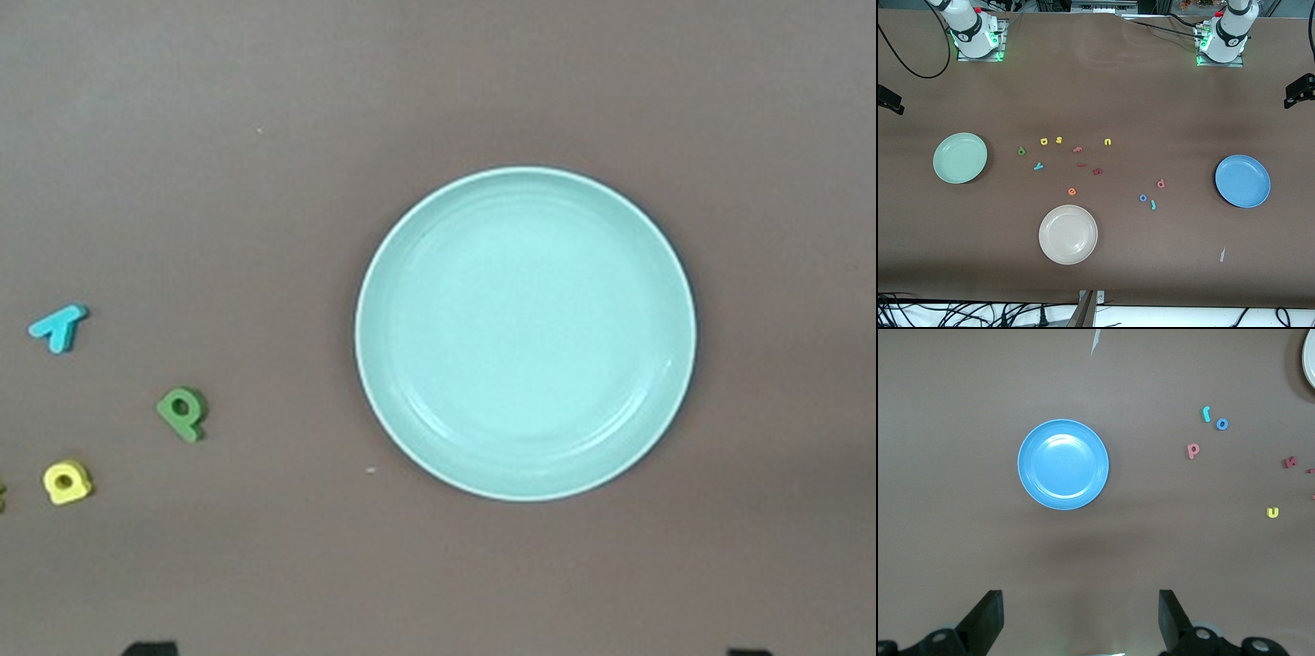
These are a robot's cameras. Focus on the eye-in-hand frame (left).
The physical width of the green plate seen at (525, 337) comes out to eight inches.
